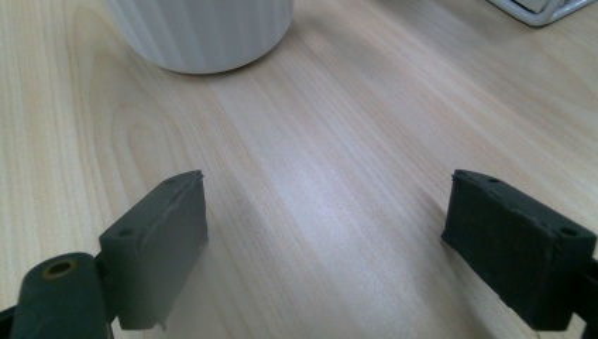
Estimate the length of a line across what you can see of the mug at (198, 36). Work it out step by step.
Real span ≈ 6.4 cm
Edges: (124, 36), (281, 36)
Span in the image = 281 − 124 = 157 px
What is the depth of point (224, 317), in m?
0.089
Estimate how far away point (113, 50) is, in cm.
14.6
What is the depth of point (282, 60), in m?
0.141
